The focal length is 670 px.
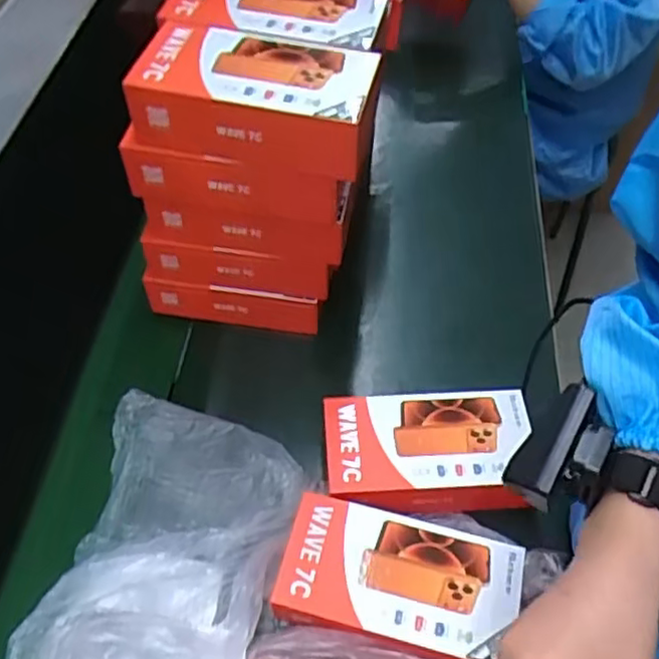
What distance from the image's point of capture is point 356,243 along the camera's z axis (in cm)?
89.4

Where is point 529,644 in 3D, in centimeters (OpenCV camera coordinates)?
(9.7, 15.3, 32.4)

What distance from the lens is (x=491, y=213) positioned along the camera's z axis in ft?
3.683

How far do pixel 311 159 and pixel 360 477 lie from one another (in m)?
0.264

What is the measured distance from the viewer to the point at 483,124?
1.006 m

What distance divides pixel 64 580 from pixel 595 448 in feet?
1.224

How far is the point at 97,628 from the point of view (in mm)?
410

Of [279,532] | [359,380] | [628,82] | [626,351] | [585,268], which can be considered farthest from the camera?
[585,268]

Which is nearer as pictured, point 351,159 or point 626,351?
point 626,351

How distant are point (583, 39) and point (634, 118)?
12.17 inches

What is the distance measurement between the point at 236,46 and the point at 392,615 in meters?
0.473

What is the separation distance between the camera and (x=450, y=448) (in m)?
0.581

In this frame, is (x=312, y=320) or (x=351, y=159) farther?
(x=312, y=320)

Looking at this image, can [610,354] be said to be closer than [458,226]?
Yes

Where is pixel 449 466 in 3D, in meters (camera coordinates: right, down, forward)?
(0.102, 0.117, 0.570)

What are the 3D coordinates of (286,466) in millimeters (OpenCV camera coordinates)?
(-39, 125, 611)

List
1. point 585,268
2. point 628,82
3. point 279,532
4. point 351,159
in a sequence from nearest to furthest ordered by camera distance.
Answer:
point 351,159
point 279,532
point 628,82
point 585,268

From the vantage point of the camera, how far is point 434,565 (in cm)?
51.9

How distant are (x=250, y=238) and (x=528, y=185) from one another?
2.067 feet

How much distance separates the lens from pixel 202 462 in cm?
58.1

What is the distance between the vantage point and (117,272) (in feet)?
2.156

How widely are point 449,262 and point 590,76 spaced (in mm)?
335

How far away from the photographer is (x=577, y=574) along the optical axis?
0.351 meters
